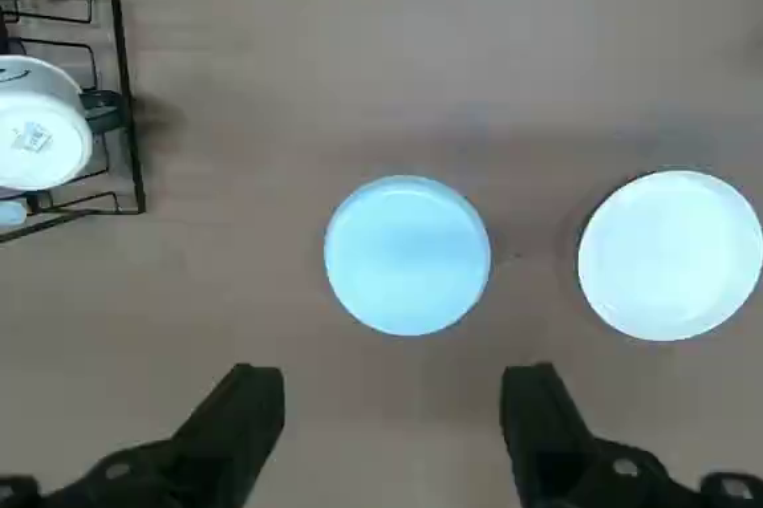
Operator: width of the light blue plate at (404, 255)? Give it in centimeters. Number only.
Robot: 17.7
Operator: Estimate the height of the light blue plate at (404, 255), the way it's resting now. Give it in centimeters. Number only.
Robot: 3.5
